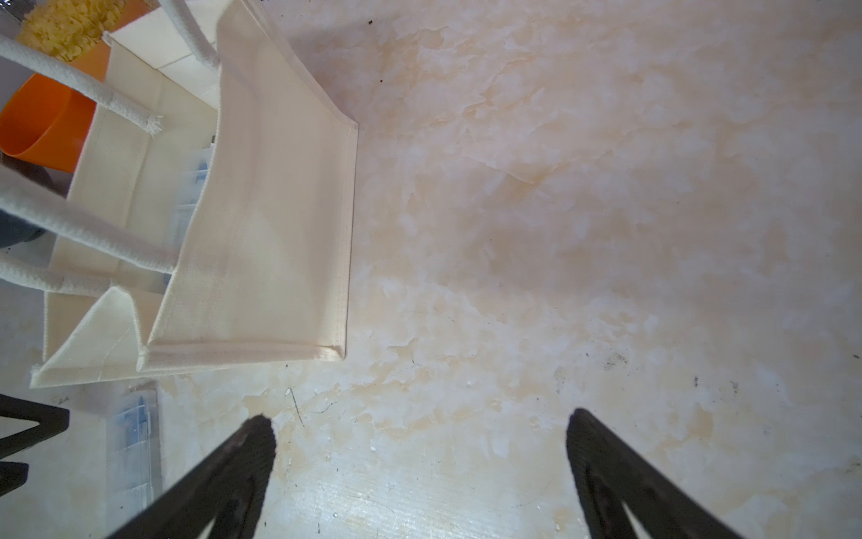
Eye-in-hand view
Lateral offset, tool tip to the bag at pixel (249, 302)?
=> left 116 mm
How far should I advance the hand so its fingertips are level with the bag?
=> ~106 mm
